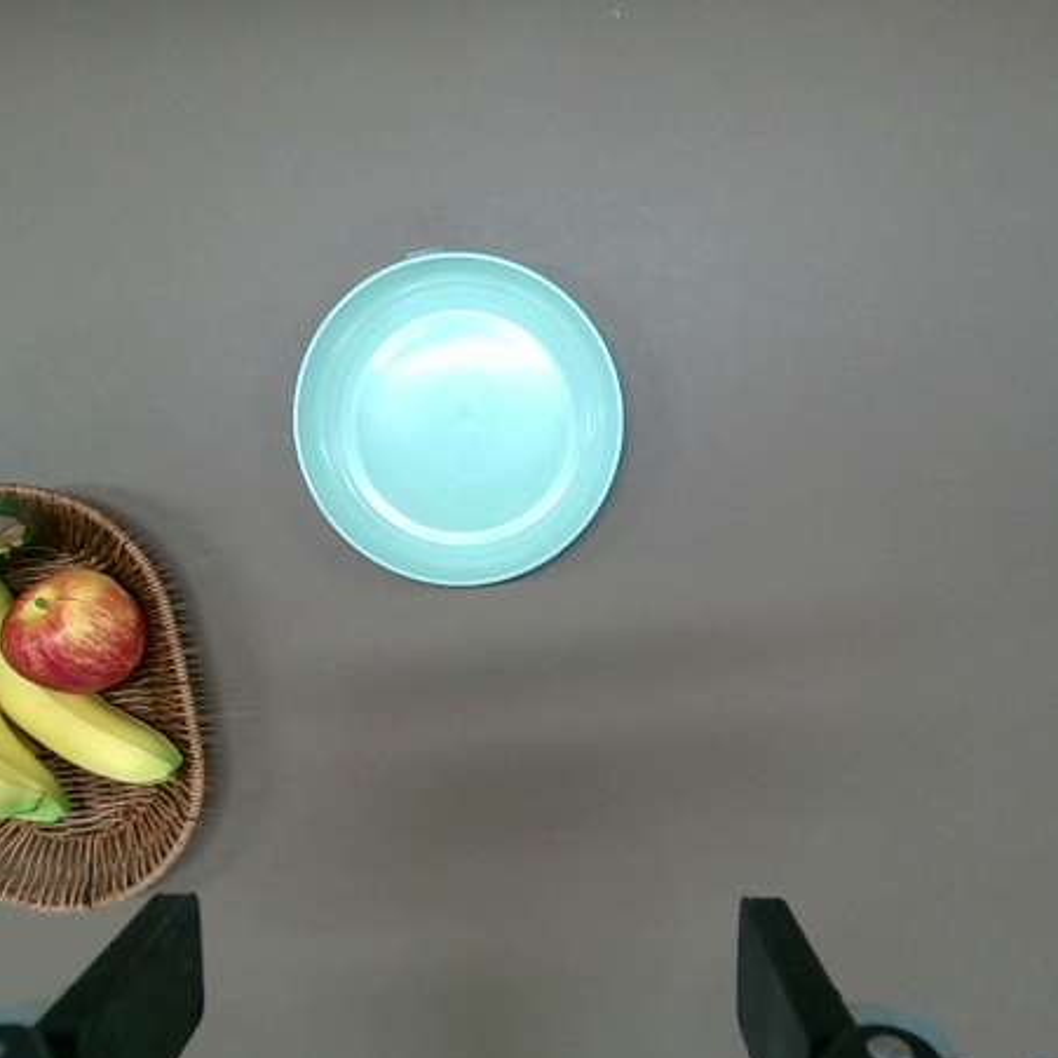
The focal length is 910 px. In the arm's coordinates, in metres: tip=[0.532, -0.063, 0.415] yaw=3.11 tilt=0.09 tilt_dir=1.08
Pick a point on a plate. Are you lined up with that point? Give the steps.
Plate: at (458, 397)
Where the gripper would land: (540, 563)
Offset right in the picture ≈ -0.048 m
Offset up in the picture ≈ 0.102 m
Picture right, in the arm's axes = (cos(yaw), sin(yaw)) = (cos(3.11), sin(3.11)) = (-1.000, 0.032)
Picture up, in the arm's axes = (-sin(yaw), cos(yaw)) = (-0.032, -1.000)
Move = offset right * picture right + offset up * picture up = -0.048 * (-1.000, 0.032) + 0.102 * (-0.032, -1.000) = (0.045, -0.104) m
Target = tip + move = (0.532, -0.063) + (0.045, -0.104) = (0.577, -0.167) m
Length of the move = sqrt(0.045^2 + (-0.104)^2) = 0.113 m
Lined up (within 0.02 m)? 0.113 >= 0.02, so no
